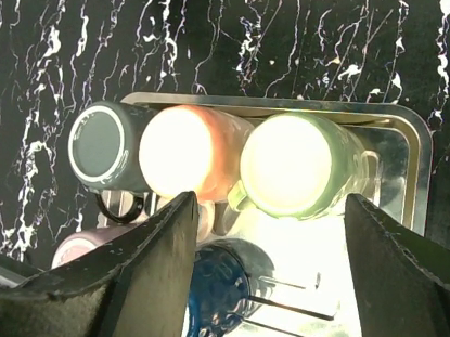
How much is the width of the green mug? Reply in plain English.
Around 7.7 centimetres across.
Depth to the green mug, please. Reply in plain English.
It's roughly 30.3 centimetres from the lens.
